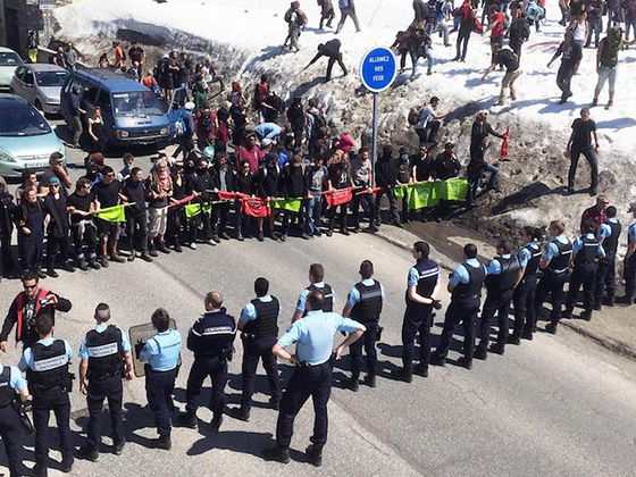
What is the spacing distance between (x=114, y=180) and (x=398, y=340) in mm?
5460

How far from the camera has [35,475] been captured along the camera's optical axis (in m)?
7.80

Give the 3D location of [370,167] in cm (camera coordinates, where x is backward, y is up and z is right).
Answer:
(-1619, 146, 108)

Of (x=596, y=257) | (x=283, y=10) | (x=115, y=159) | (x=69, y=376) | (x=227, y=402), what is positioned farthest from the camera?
(x=283, y=10)

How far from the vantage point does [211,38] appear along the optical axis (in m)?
28.8

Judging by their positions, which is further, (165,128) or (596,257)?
(165,128)

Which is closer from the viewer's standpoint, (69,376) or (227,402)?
(69,376)

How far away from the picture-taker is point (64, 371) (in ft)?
24.9

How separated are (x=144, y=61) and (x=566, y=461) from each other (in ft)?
83.2

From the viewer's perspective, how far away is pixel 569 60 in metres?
18.4

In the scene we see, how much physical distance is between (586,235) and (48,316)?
7.83 metres

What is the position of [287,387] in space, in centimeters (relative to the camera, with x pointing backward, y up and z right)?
(-829, -157, -32)

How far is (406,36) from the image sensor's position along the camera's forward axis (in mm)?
21576

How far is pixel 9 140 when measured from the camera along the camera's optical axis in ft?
56.9

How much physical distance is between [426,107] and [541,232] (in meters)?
8.14

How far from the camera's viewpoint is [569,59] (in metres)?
18.4

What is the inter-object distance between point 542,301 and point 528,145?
22.9 ft

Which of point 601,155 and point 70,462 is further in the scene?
point 601,155

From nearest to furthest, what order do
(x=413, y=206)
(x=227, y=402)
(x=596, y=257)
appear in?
(x=227, y=402) → (x=596, y=257) → (x=413, y=206)

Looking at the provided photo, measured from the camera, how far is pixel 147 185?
45.5ft

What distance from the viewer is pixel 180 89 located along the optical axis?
941 inches

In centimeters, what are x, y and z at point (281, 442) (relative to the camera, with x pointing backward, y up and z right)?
(-831, -215, -39)

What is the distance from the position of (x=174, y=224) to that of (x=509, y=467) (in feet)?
25.7
